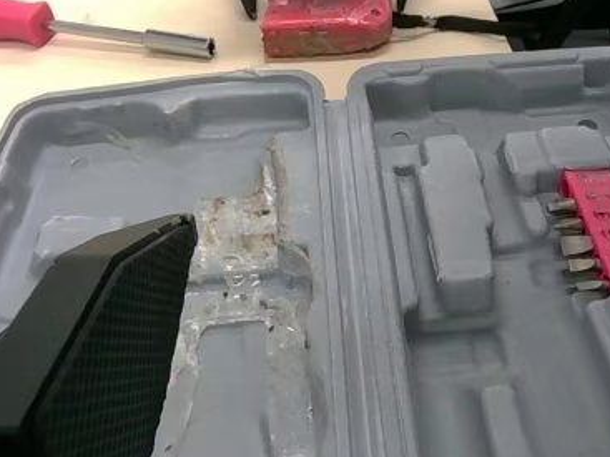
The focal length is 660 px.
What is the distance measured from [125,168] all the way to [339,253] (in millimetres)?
91

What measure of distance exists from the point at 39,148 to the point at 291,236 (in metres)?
0.110

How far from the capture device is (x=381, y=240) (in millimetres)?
195

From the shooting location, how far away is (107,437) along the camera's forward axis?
0.072 metres

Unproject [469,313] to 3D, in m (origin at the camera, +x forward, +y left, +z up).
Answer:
(0.180, -0.045, -0.024)

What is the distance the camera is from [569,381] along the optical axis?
0.166 metres

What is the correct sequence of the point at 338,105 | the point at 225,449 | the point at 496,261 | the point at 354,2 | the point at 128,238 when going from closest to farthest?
the point at 128,238
the point at 225,449
the point at 496,261
the point at 338,105
the point at 354,2

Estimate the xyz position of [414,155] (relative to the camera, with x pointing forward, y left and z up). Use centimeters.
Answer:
(22.4, -3.8, 2.5)

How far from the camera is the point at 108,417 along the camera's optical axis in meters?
0.073

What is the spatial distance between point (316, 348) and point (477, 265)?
0.169ft

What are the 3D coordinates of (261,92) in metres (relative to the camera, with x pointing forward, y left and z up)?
(0.251, 0.017, 0.052)

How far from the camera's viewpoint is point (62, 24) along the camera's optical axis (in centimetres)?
32.5

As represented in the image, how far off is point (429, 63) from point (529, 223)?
7.8cm

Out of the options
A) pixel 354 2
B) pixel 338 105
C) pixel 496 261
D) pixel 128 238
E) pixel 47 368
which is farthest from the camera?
pixel 354 2

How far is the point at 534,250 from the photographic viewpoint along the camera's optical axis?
0.193 m

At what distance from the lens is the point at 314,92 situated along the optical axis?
246mm

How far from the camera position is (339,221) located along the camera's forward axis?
207 millimetres

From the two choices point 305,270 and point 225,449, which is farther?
point 305,270

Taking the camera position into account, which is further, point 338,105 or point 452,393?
point 338,105

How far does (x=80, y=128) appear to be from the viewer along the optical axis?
25.9cm

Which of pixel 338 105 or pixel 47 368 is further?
pixel 338 105

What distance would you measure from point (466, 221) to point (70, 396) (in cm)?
15.1

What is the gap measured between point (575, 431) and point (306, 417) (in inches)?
2.62
